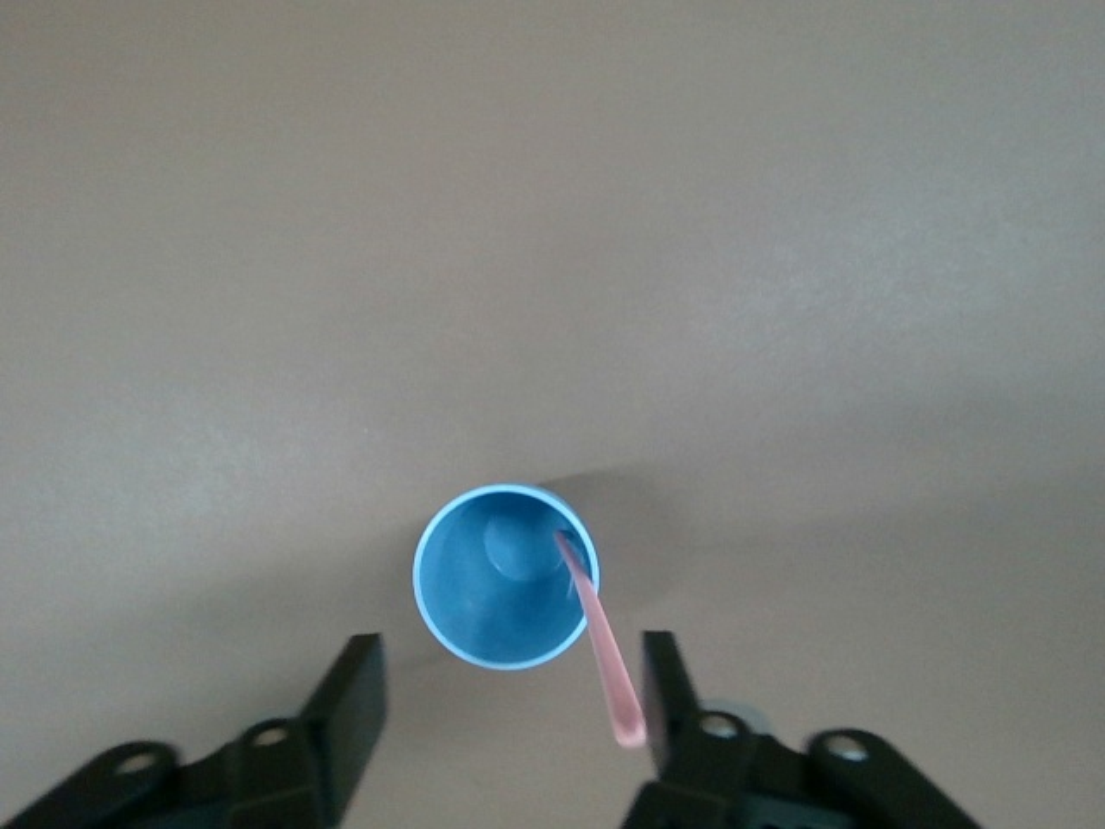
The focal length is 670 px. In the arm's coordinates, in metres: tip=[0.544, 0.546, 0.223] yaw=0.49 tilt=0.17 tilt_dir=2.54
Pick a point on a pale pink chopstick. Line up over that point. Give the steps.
Pale pink chopstick: at (627, 721)
Spot straight below the gripper: (560, 548)
Error right in the image ≈ 0.029 m
Error up in the image ≈ -0.024 m
Image right, in the arm's axes = (cos(yaw), sin(yaw)) = (cos(0.49), sin(0.49)) = (0.882, 0.471)
Image up, in the arm's axes = (-sin(yaw), cos(yaw)) = (-0.471, 0.882)
Move = error right × image right + error up × image up = 0.029 × (0.882, 0.471) + (-0.024) × (-0.471, 0.882) = (0.037, -0.008) m
Target = tip + move = (0.544, 0.546) + (0.037, -0.008) = (0.581, 0.538) m
Length of the move = √(0.037² + (-0.008)²) = 0.038 m
Lined up before moving (within 0.02 m)? 0.038 ≥ 0.02, so no
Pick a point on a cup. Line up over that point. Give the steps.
Cup: at (496, 600)
Spot straight below the gripper: (560, 548)
Error right in the image ≈ -0.035 m
Error up in the image ≈ -0.029 m
Image right, in the arm's axes = (cos(yaw), sin(yaw)) = (cos(0.49), sin(0.49)) = (0.882, 0.471)
Image up, in the arm's axes = (-sin(yaw), cos(yaw)) = (-0.471, 0.882)
Move = error right × image right + error up × image up = -0.035 × (0.882, 0.471) + (-0.029) × (-0.471, 0.882) = (-0.017, -0.042) m
Target = tip + move = (0.544, 0.546) + (-0.017, -0.042) = (0.527, 0.504) m
Length of the move = √((-0.017)² + (-0.042)²) = 0.045 m
Lined up before moving (within 0.02 m)? 0.045 ≥ 0.02, so no
